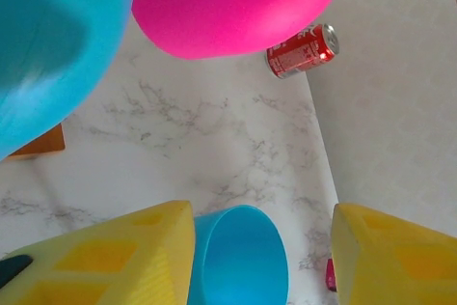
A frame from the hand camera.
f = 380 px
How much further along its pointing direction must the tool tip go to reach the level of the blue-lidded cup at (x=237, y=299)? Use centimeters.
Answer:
~9.7 centimeters.
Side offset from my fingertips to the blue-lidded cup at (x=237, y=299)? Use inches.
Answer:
Left by 0.8 inches.
